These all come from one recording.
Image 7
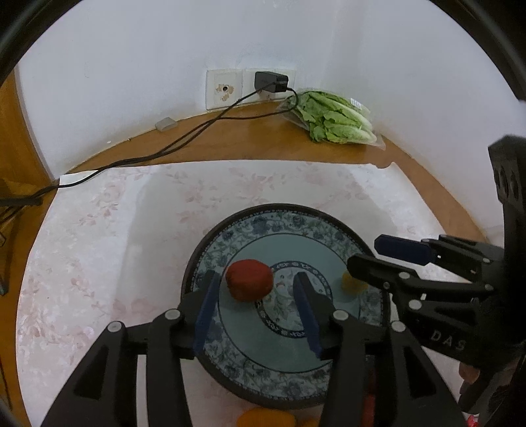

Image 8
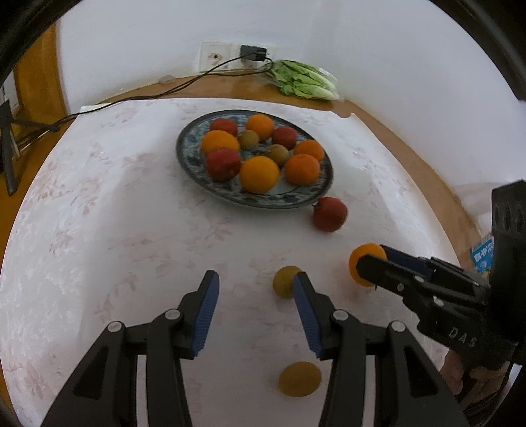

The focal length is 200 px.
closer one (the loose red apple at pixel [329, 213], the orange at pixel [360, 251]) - The orange
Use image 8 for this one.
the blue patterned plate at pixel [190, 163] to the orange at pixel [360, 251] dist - 0.169 m
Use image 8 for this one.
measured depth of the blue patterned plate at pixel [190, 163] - 0.182 m
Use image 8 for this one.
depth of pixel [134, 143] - 0.202 m
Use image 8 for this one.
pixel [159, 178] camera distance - 0.180 m
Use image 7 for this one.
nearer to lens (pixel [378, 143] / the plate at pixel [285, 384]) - The plate at pixel [285, 384]
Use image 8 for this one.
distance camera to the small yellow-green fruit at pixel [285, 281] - 0.132 m
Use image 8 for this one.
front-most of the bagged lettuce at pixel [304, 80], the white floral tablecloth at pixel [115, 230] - The white floral tablecloth
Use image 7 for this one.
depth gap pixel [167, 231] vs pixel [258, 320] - 0.042 m
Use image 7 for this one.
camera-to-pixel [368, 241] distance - 0.204 m
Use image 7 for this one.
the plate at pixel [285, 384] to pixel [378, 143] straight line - 0.413 m
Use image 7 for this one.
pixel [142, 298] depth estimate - 0.139 m
